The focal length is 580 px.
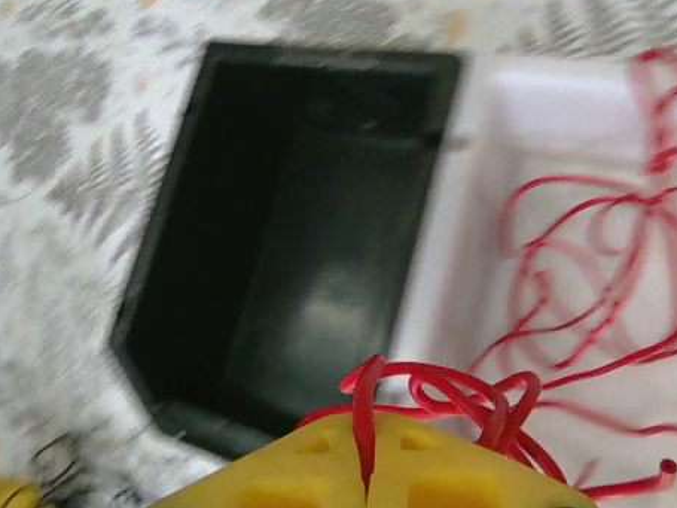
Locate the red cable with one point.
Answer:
(442, 391)

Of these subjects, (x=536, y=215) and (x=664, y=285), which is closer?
(x=664, y=285)

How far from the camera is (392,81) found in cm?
22.1

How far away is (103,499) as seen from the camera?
324 millimetres

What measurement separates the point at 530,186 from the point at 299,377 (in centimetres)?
14.2

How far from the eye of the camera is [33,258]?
383mm

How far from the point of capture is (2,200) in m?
0.407

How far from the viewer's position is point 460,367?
0.777 feet

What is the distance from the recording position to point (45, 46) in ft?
1.391

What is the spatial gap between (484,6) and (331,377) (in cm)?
20.2

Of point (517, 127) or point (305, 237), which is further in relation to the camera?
point (305, 237)

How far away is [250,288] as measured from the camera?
0.306 metres

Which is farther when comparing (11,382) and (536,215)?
(11,382)

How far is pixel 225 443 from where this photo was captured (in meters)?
0.258

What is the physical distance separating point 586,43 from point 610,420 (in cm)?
16.9

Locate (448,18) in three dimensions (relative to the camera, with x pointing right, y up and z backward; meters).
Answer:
(0.058, 0.123, -0.297)

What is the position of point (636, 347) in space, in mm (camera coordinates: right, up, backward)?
(120, -38, -231)

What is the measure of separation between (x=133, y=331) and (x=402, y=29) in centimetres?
20.4
